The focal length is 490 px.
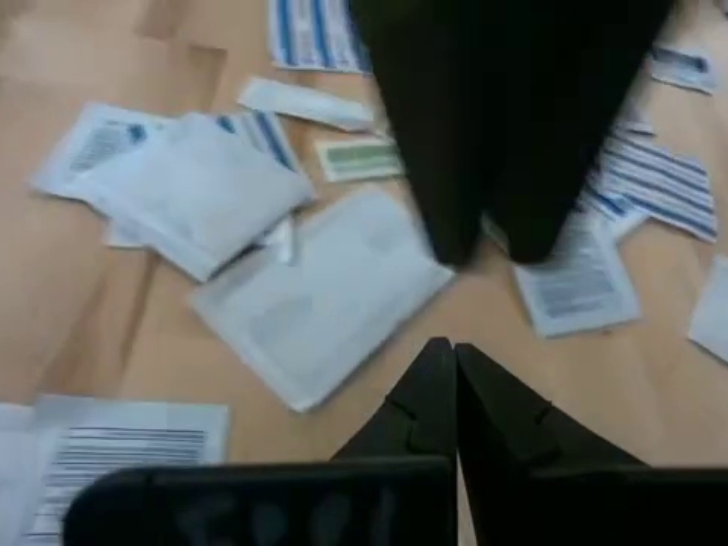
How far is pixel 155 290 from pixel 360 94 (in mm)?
134

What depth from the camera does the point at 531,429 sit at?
6.5 centimetres

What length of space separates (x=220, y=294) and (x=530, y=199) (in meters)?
0.117

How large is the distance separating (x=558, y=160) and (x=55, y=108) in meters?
0.208

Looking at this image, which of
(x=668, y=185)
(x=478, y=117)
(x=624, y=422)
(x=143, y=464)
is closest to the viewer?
(x=478, y=117)

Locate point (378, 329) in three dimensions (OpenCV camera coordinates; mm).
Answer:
(5, 19, 165)

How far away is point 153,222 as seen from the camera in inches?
7.02

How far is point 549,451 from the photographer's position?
2.31 inches

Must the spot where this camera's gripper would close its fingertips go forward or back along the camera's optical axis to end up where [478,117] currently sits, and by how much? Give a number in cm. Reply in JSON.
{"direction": "back", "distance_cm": 4.4}

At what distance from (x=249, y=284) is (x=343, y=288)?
1.24 inches

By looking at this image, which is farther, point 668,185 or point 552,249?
point 668,185

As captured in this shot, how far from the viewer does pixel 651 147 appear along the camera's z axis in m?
0.248

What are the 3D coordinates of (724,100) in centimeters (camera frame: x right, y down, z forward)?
(23.1, -11.1, 29.2)

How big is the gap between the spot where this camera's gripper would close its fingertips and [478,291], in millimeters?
76

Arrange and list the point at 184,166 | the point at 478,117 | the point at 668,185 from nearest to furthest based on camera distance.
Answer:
the point at 478,117
the point at 184,166
the point at 668,185

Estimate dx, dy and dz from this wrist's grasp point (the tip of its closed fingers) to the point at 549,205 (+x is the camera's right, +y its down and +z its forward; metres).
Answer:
(0.007, -0.030, -0.034)

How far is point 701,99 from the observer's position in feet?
0.943

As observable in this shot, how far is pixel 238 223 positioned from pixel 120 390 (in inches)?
2.64

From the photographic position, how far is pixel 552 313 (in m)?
0.177

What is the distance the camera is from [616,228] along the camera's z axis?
0.677 ft

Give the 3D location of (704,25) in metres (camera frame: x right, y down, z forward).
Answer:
(0.264, -0.193, 0.354)

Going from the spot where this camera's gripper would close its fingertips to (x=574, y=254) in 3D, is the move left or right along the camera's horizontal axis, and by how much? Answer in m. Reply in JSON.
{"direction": "right", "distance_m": 0.064}

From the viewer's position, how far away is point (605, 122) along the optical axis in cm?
7.0

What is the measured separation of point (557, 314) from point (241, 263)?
0.377 ft

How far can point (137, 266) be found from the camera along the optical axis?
16.9 centimetres

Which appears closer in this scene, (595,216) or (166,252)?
(166,252)
